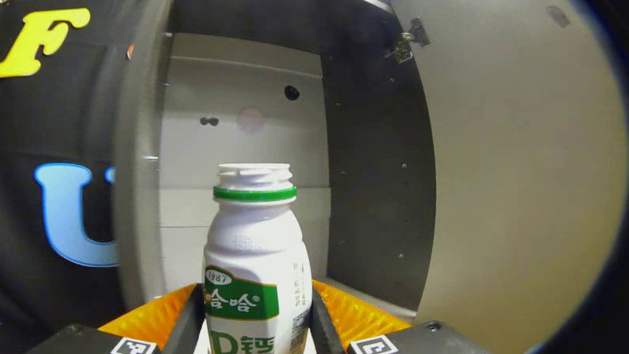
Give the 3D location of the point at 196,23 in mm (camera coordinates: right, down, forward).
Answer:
(-214, -352, 371)

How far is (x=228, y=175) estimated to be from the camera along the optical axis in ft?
0.33

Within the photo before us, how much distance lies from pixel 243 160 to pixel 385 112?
0.28 metres

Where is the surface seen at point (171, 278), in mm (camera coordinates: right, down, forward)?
(-251, 221, 374)

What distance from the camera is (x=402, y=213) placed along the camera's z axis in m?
0.38

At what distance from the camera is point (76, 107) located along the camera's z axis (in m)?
0.39

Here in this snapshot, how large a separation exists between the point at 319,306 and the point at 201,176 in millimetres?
371

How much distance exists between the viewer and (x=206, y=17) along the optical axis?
35.6 centimetres

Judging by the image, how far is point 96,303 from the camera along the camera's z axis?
14.65 inches

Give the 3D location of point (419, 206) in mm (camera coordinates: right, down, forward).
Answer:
(159, 50, 352)

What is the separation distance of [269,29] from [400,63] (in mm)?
279

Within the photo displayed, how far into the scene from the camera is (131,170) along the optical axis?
0.12 metres

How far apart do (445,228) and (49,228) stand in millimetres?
785

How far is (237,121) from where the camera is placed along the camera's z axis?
461 millimetres

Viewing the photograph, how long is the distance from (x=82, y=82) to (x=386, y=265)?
84.6 centimetres

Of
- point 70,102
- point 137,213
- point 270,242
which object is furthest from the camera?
point 70,102

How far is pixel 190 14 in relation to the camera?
33.1 centimetres

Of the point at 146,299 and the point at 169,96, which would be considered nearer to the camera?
the point at 146,299

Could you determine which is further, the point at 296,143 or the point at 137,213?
the point at 296,143

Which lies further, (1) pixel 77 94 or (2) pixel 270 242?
(1) pixel 77 94

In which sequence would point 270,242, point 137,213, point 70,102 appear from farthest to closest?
point 70,102 → point 137,213 → point 270,242

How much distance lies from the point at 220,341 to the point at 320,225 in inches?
17.87

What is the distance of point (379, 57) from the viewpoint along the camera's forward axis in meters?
0.41
